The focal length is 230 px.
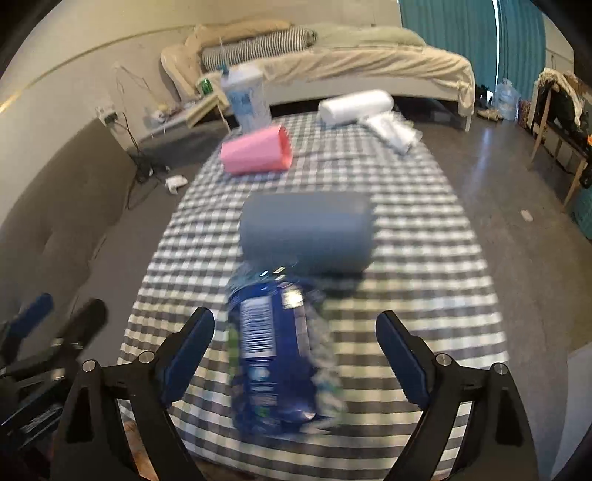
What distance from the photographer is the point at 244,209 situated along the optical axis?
174 millimetres

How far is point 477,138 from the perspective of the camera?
114.0 cm

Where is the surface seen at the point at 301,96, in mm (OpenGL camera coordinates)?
(41, 1004, -1267)

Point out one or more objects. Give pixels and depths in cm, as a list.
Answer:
- crumpled blue plastic bottle [275, 356]: 10.8 cm

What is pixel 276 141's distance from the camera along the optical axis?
0.277 metres

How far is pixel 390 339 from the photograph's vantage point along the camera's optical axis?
0.092 meters

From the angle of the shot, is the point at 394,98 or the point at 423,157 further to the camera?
the point at 394,98

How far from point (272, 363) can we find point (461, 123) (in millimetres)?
1968

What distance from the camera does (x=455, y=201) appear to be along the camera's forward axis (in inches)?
8.75

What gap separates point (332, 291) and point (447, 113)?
1949 millimetres

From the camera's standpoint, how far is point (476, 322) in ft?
0.463

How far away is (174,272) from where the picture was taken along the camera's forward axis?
24.2 cm

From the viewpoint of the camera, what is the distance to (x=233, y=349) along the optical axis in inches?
4.71

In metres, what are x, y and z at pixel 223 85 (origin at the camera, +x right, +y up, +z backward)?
(-0.130, 0.295, -0.320)

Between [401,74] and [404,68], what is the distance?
0.054 meters

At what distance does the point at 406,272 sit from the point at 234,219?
0.204 metres

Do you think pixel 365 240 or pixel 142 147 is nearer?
pixel 365 240

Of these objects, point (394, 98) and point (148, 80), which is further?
point (394, 98)
